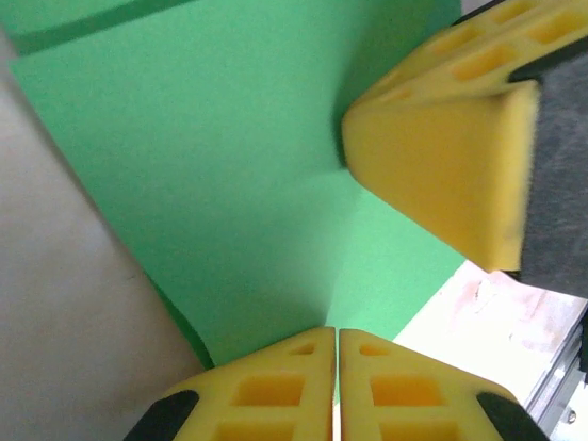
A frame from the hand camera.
Query: Say whether the green paper at 193,115 is less than 0.1 metres from the pincer tips.
Result: yes
